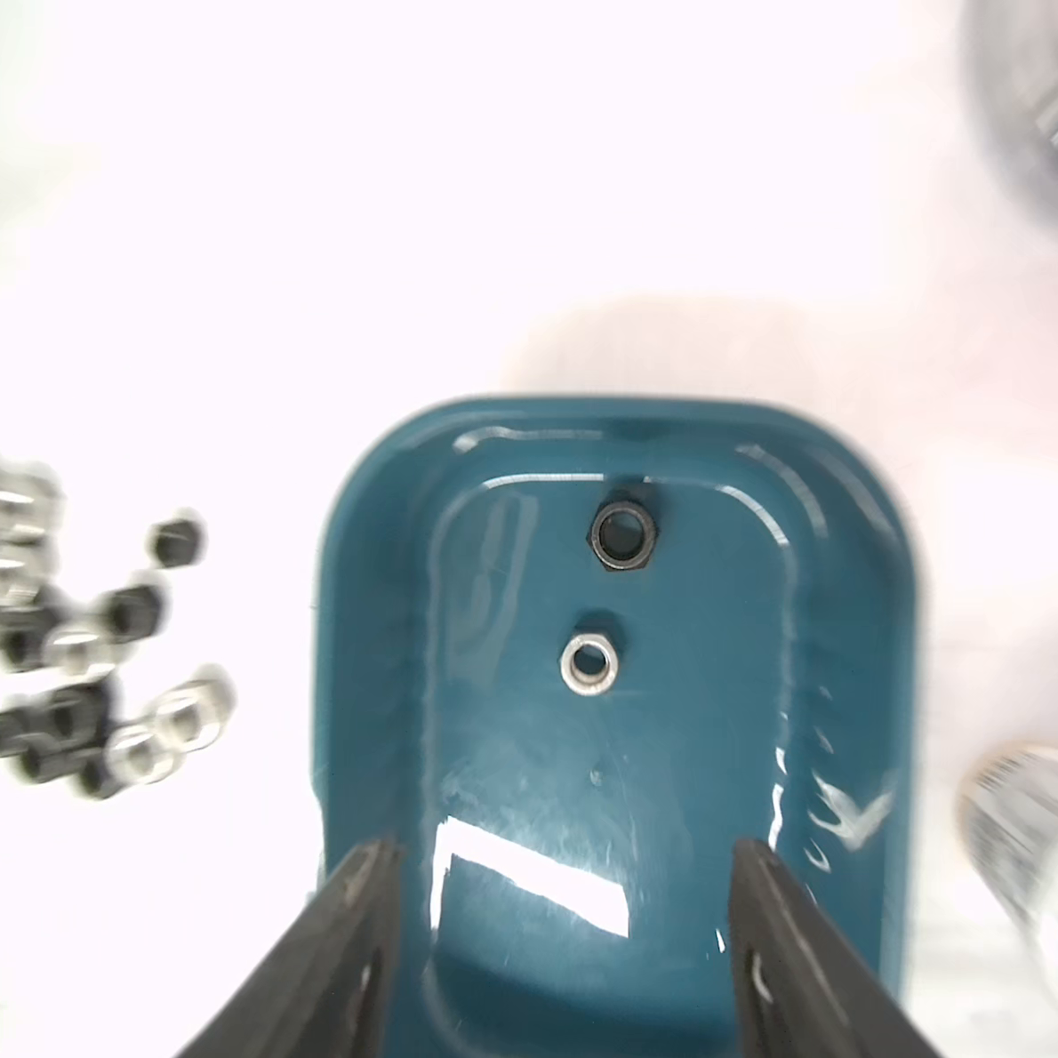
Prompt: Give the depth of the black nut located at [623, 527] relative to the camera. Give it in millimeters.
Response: Somewhere near 215 mm.

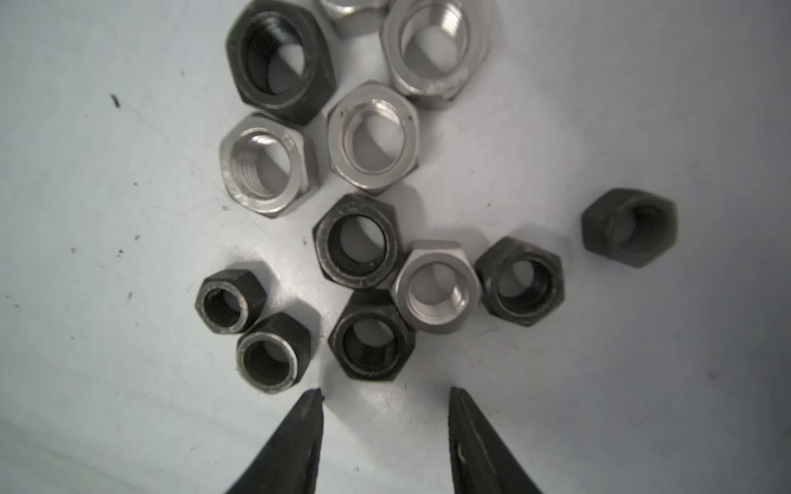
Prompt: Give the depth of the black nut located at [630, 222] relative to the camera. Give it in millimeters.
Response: Somewhere near 77 mm.

